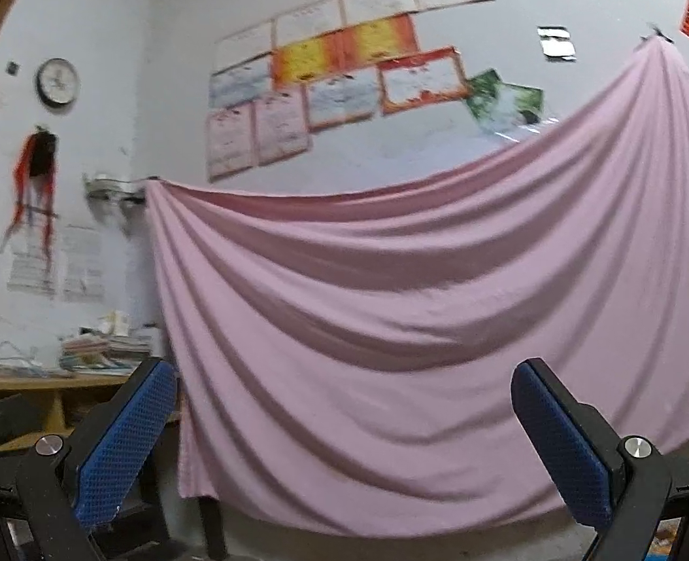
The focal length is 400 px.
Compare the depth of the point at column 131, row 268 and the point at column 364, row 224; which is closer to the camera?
point at column 364, row 224
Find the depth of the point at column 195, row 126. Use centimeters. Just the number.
139.9
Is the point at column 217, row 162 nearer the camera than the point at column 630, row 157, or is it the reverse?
point at column 630, row 157
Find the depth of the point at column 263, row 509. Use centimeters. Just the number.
100.5
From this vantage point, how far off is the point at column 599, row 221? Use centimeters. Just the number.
88.8
